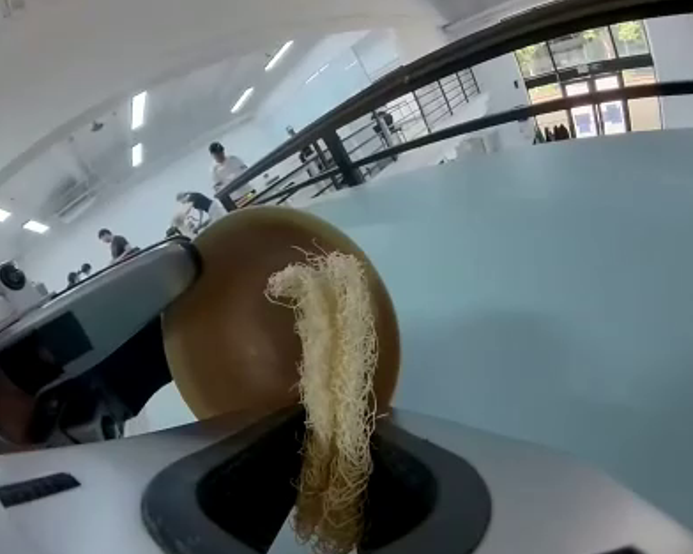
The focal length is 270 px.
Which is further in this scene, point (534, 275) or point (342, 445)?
point (534, 275)

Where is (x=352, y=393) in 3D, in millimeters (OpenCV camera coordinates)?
(2, 40, 88)

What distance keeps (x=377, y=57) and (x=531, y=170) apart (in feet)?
17.640

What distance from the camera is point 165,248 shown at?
0.103 metres

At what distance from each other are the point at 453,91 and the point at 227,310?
6.385 metres

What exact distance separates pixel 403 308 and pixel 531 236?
0.562 ft

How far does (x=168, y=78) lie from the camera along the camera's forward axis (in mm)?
1616

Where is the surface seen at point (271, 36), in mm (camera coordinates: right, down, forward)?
(-750, -2561, 2172)

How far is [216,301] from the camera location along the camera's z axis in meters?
0.126

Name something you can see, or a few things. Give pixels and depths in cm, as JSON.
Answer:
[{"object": "bowl", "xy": [236, 333], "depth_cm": 12.9}]

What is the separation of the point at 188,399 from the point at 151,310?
2.34 inches

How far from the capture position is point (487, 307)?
0.235m

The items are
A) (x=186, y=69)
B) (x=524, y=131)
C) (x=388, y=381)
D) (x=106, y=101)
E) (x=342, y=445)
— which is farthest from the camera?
(x=524, y=131)

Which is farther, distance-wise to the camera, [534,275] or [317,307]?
[534,275]

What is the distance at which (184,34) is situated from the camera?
5.162ft

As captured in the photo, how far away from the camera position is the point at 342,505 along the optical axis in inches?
3.15

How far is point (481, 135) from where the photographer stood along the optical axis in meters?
5.829

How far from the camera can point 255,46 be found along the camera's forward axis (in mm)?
2085
